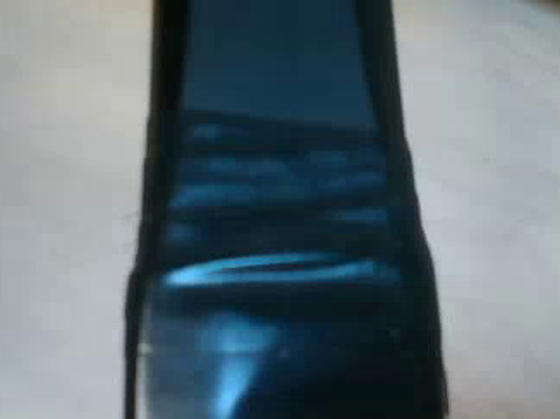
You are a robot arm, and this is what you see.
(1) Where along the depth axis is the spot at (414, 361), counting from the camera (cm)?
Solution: I'd say 8.6 cm.
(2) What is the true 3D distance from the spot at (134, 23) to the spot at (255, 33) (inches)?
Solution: It comes to 7.8 in.
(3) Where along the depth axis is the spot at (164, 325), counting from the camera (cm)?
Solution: The camera is 8.5 cm from the spot at (164, 325).
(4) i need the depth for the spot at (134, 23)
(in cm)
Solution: Its depth is about 28.3 cm.
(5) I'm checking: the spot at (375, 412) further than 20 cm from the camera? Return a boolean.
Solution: False
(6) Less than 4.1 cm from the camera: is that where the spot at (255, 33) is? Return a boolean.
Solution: False
